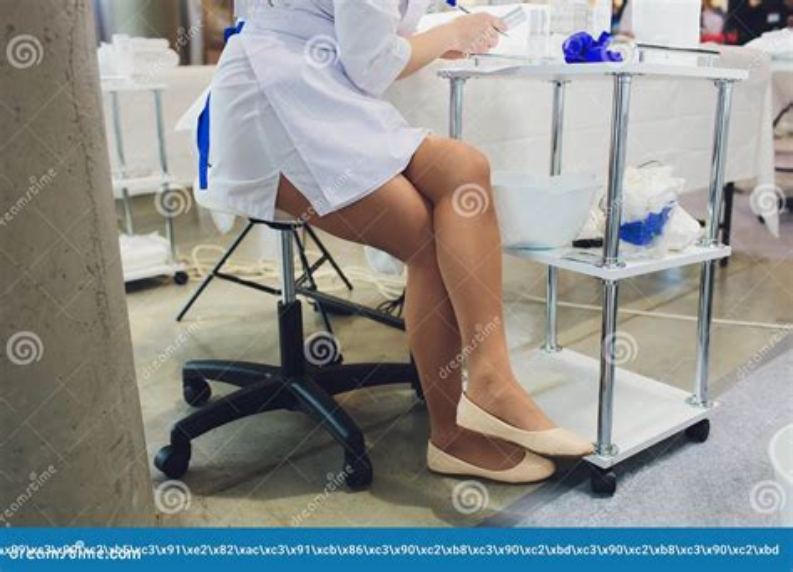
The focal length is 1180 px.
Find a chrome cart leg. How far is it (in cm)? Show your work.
Position in the image: (613, 261)
Edge pixels: (606, 455), (623, 74)
Apparent size = √((623 - 606)² + (455 - 74)²) = 381 px
True size ≈ 68.2 cm
Distance from the camera = focal length × true size / apparent size = 1180 × 68.2 / 381 = 211.2 cm
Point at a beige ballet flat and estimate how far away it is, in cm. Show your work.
Position in the image: (522, 437)
Edge pixels: (457, 413), (591, 454)
Apparent size = √((591 - 457)² + (454 - 413)²) = 140 px
True size ≈ 24.7 cm
Distance from the camera = focal length × true size / apparent size = 1180 × 24.7 / 140 = 208.2 cm
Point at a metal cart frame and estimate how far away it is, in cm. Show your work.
Position in the image: (611, 245)
Edge pixels: (598, 64), (654, 442)
Apparent size = √((654 - 598)² + (442 - 64)²) = 382 px
True size ≈ 70.1 cm
Distance from the camera = focal length × true size / apparent size = 1180 × 70.1 / 382 = 216.5 cm
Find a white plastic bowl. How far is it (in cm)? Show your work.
Position in the image: (542, 208)
Edge pixels: (497, 211), (591, 204)
Apparent size = √((591 - 497)² + (211 - 204)²) = 94 px
True size ≈ 17.5 cm
Distance from the camera = focal length × true size / apparent size = 1180 × 17.5 / 94 = 219.7 cm
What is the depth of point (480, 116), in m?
2.704
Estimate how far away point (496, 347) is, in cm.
207.4
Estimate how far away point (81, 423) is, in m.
1.707
